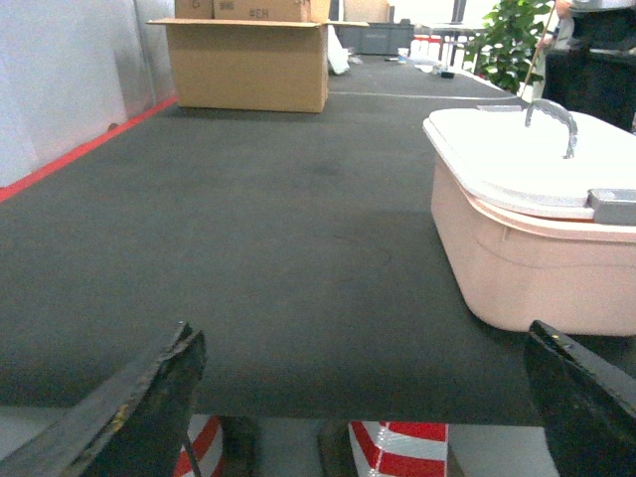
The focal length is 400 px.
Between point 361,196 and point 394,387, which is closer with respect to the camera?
point 394,387

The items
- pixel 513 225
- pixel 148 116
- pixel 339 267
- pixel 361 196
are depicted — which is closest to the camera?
pixel 513 225

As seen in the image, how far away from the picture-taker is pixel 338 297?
1.521ft

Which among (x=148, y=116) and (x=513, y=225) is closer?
(x=513, y=225)

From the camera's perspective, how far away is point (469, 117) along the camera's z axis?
54.0 centimetres

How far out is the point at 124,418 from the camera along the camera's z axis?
6.6cm

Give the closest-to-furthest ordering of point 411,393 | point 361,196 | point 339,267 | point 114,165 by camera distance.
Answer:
point 411,393
point 339,267
point 361,196
point 114,165

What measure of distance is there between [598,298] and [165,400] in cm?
40.5

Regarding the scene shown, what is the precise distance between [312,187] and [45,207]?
44.5 centimetres

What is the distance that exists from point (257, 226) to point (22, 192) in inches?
17.40

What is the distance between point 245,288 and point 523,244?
300mm

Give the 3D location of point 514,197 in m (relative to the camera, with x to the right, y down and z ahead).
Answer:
(0.155, -0.042, 0.332)

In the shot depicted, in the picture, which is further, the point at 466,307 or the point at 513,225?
the point at 466,307

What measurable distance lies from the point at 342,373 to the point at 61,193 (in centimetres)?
61.1

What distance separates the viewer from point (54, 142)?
2.806 feet

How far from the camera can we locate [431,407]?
370 millimetres

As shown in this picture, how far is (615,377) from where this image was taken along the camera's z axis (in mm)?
77

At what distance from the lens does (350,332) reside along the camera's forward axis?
416mm

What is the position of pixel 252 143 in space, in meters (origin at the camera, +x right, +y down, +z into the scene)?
(-0.180, -0.251, 0.963)

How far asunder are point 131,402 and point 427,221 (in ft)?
1.955

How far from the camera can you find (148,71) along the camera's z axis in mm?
1258

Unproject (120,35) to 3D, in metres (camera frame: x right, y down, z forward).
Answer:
(-0.569, -0.585, 1.092)

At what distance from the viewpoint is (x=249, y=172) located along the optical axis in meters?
0.800
